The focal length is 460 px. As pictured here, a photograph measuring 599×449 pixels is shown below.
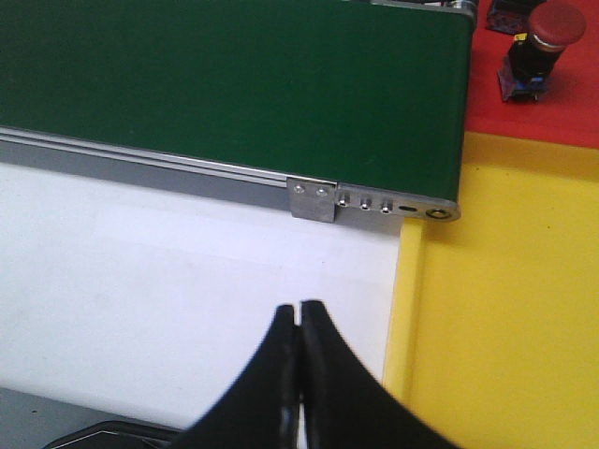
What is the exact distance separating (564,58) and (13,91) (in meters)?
0.439

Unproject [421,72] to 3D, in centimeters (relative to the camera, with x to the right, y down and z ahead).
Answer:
(8.2, -9.8, 31.7)

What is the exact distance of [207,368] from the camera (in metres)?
0.328

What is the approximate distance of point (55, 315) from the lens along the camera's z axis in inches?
13.68

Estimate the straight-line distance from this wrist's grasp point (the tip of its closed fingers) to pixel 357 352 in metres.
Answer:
0.221

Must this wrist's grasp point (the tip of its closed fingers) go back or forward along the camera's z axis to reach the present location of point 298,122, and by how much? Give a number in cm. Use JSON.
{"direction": "forward", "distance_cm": 19.3}

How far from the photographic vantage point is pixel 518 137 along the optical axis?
33.5 centimetres

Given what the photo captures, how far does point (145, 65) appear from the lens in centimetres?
33.4

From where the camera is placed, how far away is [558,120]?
14.62 inches

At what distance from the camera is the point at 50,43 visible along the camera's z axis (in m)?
0.347

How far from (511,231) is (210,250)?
22.9 cm

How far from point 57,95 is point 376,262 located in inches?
10.31

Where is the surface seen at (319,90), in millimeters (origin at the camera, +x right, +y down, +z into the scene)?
(11, -86, 318)

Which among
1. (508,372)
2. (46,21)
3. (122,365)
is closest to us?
(508,372)

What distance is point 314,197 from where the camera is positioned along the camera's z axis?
0.315 m

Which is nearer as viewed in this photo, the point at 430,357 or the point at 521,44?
the point at 430,357

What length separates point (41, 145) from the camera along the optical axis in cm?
32.9

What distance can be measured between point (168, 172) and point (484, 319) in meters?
0.272

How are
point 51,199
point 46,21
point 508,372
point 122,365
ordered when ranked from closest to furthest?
point 508,372 < point 122,365 < point 46,21 < point 51,199

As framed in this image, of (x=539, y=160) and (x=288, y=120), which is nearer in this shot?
(x=288, y=120)

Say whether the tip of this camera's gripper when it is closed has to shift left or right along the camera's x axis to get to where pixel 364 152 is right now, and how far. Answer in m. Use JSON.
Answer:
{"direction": "right", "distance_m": 0.039}

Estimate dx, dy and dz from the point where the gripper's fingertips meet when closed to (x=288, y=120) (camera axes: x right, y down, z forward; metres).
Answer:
(-0.010, -0.096, 0.194)

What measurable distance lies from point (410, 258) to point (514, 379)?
0.339 ft

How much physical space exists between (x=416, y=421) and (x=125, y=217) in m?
0.347

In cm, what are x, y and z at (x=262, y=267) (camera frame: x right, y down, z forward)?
(-3.1, 4.0, 35.3)

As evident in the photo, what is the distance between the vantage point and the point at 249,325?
0.338 meters

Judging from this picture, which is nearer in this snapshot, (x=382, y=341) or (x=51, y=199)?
(x=382, y=341)
